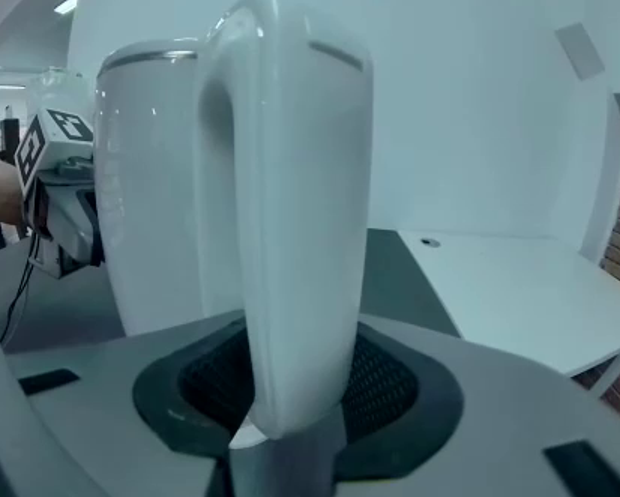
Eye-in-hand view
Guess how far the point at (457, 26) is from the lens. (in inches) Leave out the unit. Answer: 17.3
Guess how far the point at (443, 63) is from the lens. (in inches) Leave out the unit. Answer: 20.1
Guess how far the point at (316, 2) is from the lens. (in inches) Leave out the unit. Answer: 17.6
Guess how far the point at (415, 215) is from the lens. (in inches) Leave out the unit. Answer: 29.7
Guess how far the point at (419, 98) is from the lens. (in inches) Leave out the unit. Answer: 22.6
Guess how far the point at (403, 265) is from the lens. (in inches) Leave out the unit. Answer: 22.9
